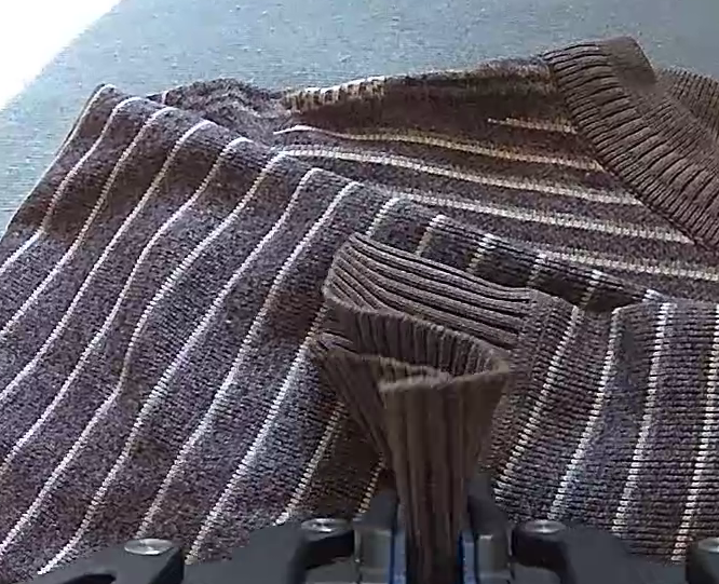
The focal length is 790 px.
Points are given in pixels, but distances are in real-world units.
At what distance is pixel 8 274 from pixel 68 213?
0.087 ft

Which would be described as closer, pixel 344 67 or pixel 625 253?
pixel 625 253

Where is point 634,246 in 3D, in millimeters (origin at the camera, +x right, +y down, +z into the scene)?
(70, -12, 197)

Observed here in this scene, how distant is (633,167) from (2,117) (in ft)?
0.784

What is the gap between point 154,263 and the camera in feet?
0.684

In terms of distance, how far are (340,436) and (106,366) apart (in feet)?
0.214

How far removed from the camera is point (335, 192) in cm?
21.0

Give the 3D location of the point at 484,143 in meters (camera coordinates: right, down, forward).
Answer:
(0.035, -0.042, 0.224)

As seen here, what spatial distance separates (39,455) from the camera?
18.4cm

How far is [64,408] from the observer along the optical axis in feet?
0.625

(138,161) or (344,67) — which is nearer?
(138,161)

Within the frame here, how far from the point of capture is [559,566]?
89 mm

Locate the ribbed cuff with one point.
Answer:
(430, 415)

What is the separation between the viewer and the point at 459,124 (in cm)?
22.7

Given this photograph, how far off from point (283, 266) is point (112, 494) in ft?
0.227

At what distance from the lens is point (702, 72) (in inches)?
9.27

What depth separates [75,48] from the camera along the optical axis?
1.038 feet

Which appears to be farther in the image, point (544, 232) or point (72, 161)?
point (72, 161)
